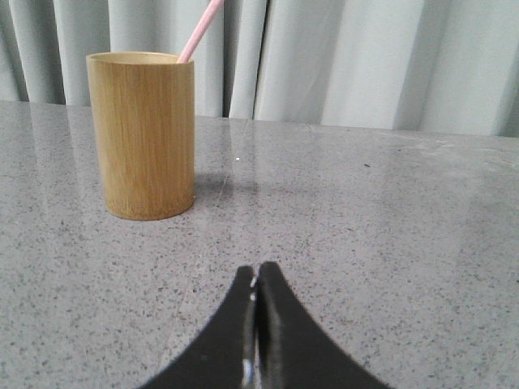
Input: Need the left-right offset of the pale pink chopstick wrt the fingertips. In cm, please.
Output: Left 4 cm
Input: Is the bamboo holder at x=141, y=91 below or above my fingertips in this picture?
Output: Above
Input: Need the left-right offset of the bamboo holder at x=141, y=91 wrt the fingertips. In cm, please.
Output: Left 9 cm
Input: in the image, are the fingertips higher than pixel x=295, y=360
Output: Yes
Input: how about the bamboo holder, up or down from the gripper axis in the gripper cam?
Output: Up
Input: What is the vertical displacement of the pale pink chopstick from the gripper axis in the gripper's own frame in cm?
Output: Up 8 cm
